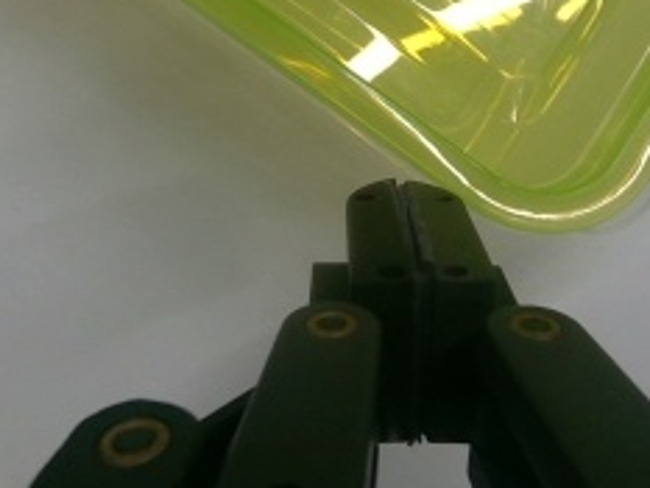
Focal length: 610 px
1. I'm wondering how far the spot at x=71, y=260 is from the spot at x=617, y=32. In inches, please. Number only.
6.2
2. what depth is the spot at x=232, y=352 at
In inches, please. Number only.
5.6
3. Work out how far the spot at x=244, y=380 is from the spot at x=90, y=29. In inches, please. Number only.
3.7
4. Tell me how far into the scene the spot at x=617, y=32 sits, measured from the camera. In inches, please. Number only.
6.6
